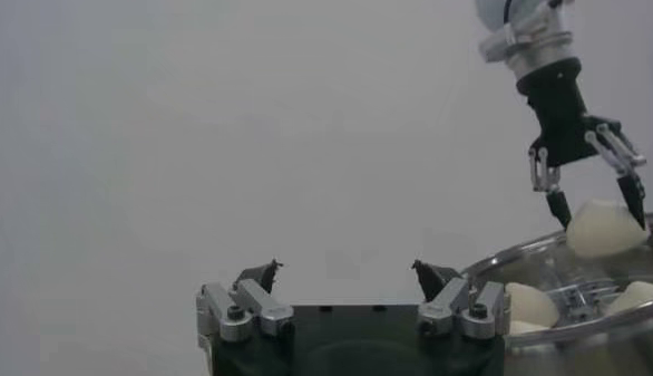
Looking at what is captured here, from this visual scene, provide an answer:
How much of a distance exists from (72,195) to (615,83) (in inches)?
42.85

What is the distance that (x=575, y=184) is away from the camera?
72.7 cm

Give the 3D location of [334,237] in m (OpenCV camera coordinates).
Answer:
(0.015, 0.090, 0.680)

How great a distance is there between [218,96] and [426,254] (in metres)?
0.487

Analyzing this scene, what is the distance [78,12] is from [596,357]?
2.869ft

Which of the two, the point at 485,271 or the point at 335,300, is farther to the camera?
the point at 335,300

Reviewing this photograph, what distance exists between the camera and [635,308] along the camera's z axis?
0.252 metres

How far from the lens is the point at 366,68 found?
27.83 inches

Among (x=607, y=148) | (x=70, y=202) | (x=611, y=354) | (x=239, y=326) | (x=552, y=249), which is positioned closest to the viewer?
(x=239, y=326)

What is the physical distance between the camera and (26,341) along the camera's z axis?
62.9 centimetres

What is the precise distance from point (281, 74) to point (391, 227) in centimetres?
35.5

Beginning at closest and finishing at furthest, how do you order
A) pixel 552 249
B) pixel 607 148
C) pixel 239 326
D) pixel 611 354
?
1. pixel 239 326
2. pixel 611 354
3. pixel 607 148
4. pixel 552 249

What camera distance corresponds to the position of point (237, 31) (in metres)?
0.688

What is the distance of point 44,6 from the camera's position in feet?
2.141

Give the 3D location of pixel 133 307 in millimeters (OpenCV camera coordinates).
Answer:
(-342, 211, 646)

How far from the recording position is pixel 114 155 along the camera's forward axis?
65.7 cm

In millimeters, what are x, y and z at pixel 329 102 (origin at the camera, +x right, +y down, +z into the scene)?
(5, -163, 696)

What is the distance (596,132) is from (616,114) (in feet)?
1.657

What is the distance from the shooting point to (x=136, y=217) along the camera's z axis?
25.79 inches

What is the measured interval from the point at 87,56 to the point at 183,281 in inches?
17.47

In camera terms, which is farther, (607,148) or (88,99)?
(88,99)

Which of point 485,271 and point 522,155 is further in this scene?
point 522,155

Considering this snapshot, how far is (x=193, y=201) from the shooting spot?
26.17 inches
